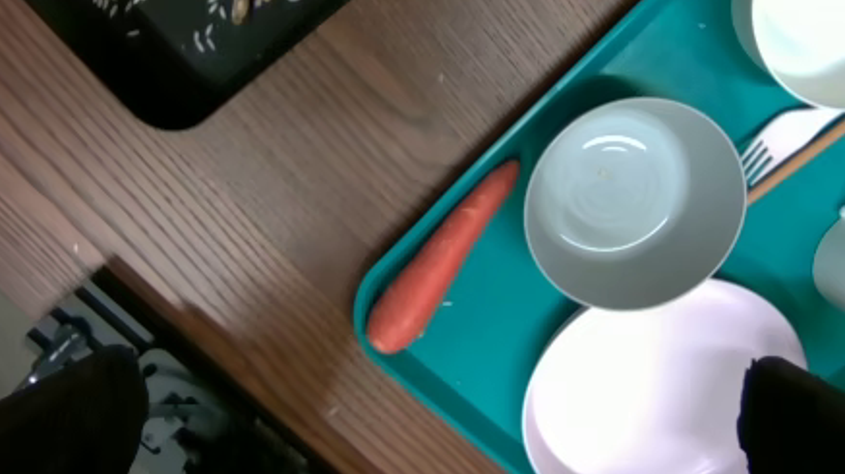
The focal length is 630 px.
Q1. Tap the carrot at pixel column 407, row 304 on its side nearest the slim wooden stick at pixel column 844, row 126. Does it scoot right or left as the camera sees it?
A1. left

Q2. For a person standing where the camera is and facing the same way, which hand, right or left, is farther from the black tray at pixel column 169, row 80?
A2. right

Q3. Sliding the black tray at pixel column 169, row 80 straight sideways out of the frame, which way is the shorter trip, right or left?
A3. left

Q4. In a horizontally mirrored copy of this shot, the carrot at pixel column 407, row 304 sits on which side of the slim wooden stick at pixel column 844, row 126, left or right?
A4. right

